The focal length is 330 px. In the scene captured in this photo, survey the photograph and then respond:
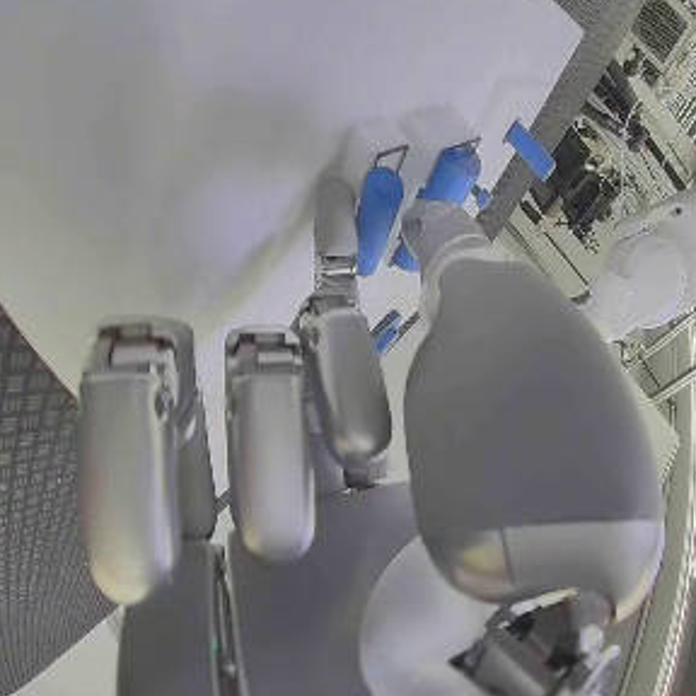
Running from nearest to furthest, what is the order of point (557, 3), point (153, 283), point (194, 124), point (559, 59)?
1. point (194, 124)
2. point (153, 283)
3. point (557, 3)
4. point (559, 59)

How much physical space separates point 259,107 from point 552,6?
19.3 centimetres

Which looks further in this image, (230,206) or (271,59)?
(230,206)

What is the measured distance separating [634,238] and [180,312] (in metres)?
0.419

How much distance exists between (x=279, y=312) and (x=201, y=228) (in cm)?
7.0

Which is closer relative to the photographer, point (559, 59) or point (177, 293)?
point (177, 293)

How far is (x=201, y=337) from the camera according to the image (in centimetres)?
12.5

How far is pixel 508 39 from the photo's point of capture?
0.406 ft

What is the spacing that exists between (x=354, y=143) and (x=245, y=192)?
0.042m

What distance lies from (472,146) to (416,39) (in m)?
0.059

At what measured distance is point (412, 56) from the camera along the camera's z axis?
0.095 m

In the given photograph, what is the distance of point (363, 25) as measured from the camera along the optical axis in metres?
0.074

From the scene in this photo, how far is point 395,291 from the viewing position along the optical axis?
0.301 m

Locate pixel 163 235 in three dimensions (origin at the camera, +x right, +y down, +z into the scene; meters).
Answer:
(-0.052, -0.023, 0.081)

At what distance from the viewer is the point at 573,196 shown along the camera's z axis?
1463 millimetres

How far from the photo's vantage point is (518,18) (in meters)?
0.115

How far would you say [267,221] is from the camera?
108mm

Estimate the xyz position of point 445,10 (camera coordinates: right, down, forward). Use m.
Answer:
(0.033, -0.097, 0.087)

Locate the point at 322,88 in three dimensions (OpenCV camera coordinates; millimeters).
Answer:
(-9, -60, 83)

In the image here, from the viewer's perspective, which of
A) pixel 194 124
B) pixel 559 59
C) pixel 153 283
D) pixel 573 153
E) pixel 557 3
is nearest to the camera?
pixel 194 124

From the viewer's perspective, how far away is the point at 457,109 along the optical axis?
0.461ft

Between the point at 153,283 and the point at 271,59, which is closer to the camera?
the point at 271,59

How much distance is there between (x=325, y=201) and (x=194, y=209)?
0.154ft
